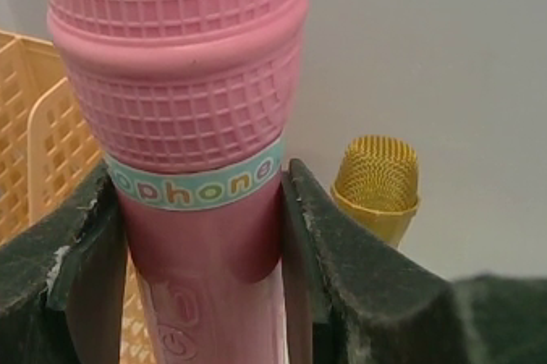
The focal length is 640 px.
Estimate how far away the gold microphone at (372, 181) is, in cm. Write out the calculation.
Actual size ≈ 4.8 cm
Opposite edges: (340, 165), (418, 204)
Size in pixels = √((418 - 340)² + (204 - 165)²) = 87 px
Distance = focal length × actual size / size in pixels = 640 × 4.8 / 87 = 35.3 cm
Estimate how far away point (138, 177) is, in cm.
11.1
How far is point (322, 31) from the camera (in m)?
0.49
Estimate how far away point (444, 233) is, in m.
0.54
